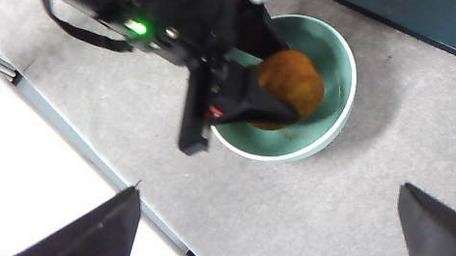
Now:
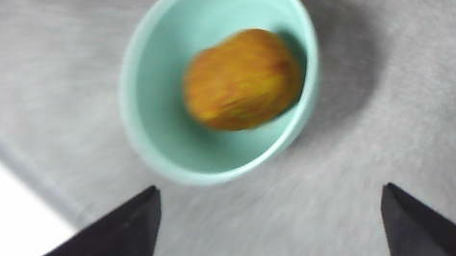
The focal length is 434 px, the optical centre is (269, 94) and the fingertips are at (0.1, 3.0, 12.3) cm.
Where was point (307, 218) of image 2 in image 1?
[322, 211]
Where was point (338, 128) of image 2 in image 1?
[356, 147]
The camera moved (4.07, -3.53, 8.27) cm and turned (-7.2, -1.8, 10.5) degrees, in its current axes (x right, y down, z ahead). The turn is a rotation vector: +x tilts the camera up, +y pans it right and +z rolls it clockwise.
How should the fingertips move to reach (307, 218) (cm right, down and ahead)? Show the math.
Match in image 1: (322, 211)
Lens distortion: small
With the camera's turn undone = (322, 211) rotated by (7.2, 1.8, -10.5) degrees = (350, 142)
Shift in y = 142 - 218 = -76 px
Pixels from centre = 142 - 94 = 48 px
Depth = (focal length · move down - pixels from centre · move ahead) / shift = (434 · (-3.53) - 48 · 8.27) / (-76) = (-1532.02 - 396.96) / (-76) = -1928.98 / (-76) = 25.4 cm
Right of the camera = (x - centre x) · depth / focal length = (307 - 269) · 25.4 / 434 = 2.2 cm
Down from the camera = (y - centre y) · depth / focal length = (218 - 94) · 25.4 / 434 = 7.3 cm
From the fingertips = (right, down, depth) - fingertips = (2.2, 7.3, 25.4) - (0.1, 3.0, 12.3) = (2.1, 4.3, 13.1) cm
Is that point where the fingertips would close? no
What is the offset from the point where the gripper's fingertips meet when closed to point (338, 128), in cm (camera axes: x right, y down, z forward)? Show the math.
Match in image 1: (356, 147)
Lens distortion: small
With the camera's turn undone = (356, 147) rotated by (7.2, 1.8, -10.5) degrees = (373, 75)
Shift in y = 75 - 128 = -53 px
Pixels from centre = 75 - 94 = -19 px
Depth = (focal length · move down - pixels from centre · move ahead) / shift = (434 · (-3.53) - (-19) · 8.27) / (-53) = (-1532.02 - (-157.13)) / (-53) = -1374.89 / (-53) = 25.9 cm
Right of the camera = (x - centre x) · depth / focal length = (338 - 269) · 25.9 / 434 = 4.1 cm
Down from the camera = (y - centre y) · depth / focal length = (128 - 94) · 25.9 / 434 = 2.0 cm
From the fingertips = (right, down, depth) - fingertips = (4.1, 2.0, 25.9) - (0.1, 3.0, 12.3) = (4.0, -1.0, 13.6) cm
Is that point where the fingertips would close? no
